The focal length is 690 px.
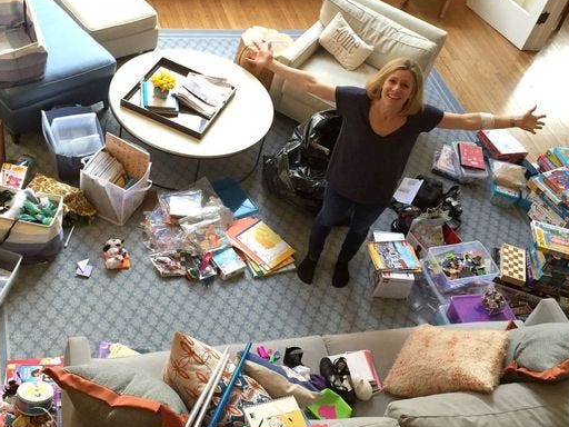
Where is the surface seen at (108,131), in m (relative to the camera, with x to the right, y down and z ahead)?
(-0.99, -0.46, 3.83)

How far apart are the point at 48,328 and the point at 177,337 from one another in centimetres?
105

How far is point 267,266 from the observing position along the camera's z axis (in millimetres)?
3404

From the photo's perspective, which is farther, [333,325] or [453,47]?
[453,47]

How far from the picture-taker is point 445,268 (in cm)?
350

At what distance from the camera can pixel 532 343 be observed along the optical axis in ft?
8.09

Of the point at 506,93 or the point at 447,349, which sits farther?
the point at 506,93

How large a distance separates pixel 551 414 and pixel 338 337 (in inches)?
34.0

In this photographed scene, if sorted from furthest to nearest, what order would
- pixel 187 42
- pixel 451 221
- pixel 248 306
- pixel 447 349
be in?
pixel 187 42, pixel 451 221, pixel 248 306, pixel 447 349

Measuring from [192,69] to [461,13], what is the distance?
2854mm

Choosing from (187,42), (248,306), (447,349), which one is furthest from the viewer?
(187,42)

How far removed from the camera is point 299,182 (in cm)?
357

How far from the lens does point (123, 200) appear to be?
3.28 meters

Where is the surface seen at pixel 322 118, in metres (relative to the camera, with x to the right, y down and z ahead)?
(0.20, -0.50, 3.64)

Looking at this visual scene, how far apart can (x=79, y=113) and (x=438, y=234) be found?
199 centimetres

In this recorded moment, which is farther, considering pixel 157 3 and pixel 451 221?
pixel 157 3

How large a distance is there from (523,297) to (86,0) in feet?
9.62

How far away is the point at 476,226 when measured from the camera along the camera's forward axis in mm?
3982

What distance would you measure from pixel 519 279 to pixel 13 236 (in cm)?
243

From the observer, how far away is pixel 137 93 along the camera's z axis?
11.5ft

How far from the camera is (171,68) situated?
3710 millimetres

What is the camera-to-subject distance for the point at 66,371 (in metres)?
1.92

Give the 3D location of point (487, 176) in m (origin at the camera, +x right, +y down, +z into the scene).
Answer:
(1.22, -0.22, 4.21)
